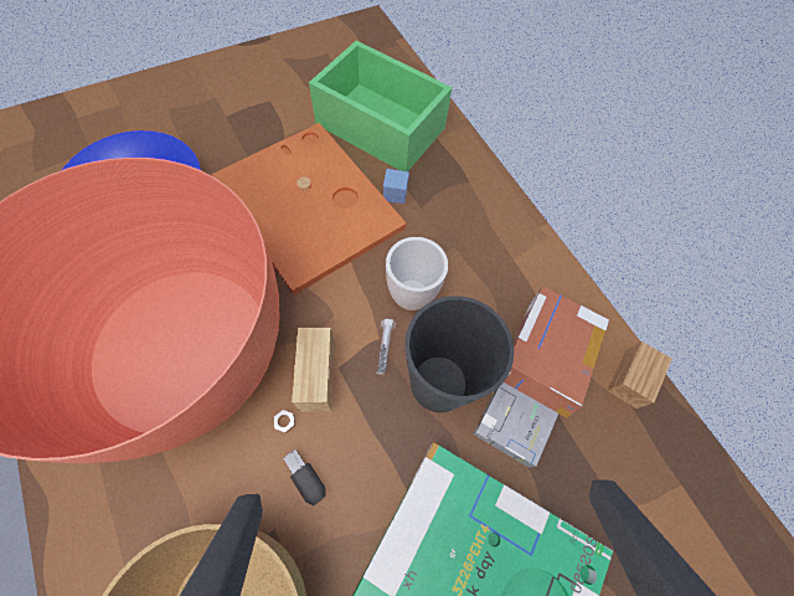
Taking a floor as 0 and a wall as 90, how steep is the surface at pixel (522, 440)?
approx. 0 degrees
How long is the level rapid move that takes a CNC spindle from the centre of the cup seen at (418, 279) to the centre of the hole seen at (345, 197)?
approx. 13 centimetres
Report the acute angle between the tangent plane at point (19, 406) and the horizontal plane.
approx. 79 degrees
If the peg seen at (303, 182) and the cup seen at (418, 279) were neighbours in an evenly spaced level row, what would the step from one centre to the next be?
approx. 17 centimetres
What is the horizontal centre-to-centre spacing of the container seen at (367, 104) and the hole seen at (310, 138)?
approx. 9 centimetres
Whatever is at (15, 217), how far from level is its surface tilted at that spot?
approx. 89 degrees
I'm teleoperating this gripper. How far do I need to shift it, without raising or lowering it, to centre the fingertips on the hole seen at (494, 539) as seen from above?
approx. 8 centimetres
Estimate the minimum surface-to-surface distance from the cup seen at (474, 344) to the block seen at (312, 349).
approx. 7 centimetres
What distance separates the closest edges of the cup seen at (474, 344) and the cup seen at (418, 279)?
approx. 3 centimetres
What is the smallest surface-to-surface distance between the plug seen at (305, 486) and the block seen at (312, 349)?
approx. 3 centimetres
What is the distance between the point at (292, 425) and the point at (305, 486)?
approx. 5 centimetres
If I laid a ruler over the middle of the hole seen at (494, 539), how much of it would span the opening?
approx. 1 centimetre
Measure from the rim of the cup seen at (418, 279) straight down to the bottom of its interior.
approx. 6 centimetres
